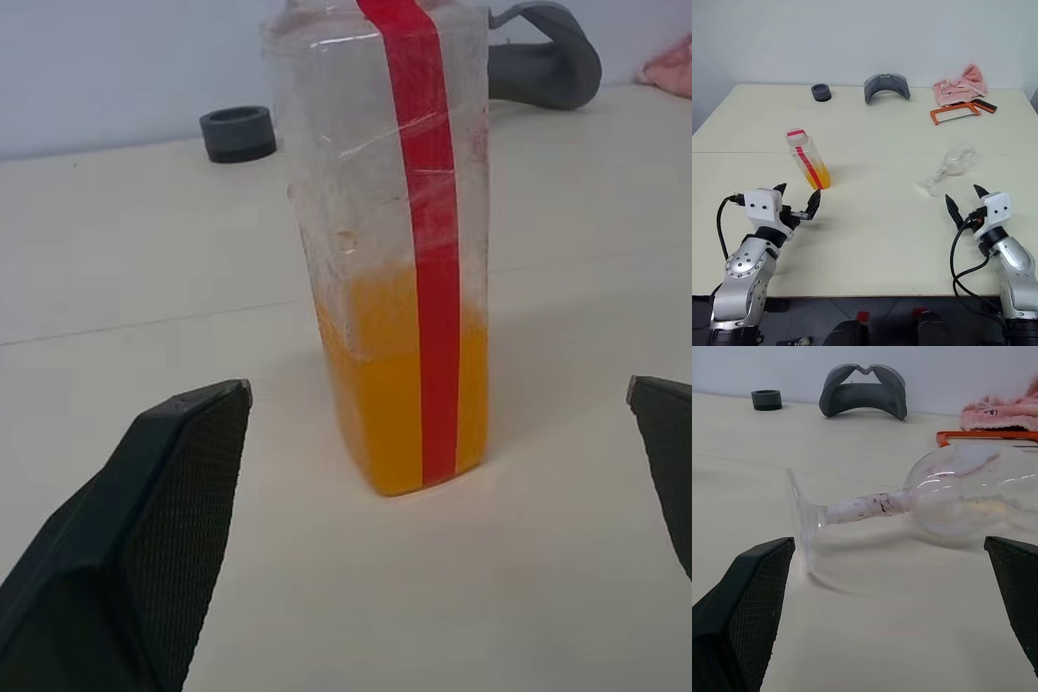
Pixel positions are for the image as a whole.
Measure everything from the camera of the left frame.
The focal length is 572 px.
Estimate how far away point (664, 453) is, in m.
0.092
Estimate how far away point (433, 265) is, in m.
0.147
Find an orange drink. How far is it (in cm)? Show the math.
Location: (399, 391)
Endpoints: (303, 248), (488, 246)
Span in the image = sqrt((488 - 303)**2 + (248 - 246)**2) = 185 px
Real span ~ 5.1 cm
Depth = focal length * real span / span in the image = 572 * 5.1 / 185 = 15.8 cm
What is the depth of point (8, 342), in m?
0.288
